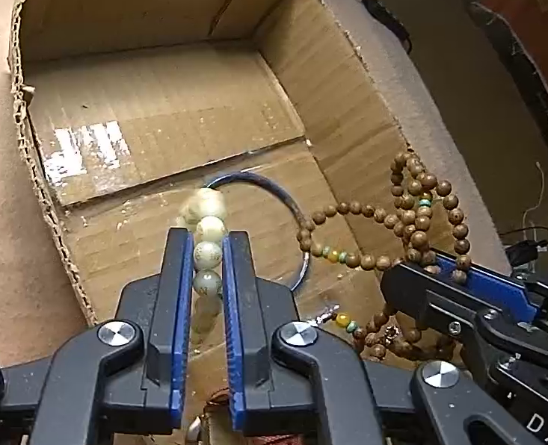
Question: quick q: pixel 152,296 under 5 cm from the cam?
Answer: no

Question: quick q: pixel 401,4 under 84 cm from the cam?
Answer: no

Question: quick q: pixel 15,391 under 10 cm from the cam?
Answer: yes

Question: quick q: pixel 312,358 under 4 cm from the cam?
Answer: no

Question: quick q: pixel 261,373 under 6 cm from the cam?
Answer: no

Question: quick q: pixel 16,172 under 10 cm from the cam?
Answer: no

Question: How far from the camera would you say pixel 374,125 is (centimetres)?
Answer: 24.5

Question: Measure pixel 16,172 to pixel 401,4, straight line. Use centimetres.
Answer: 124.1

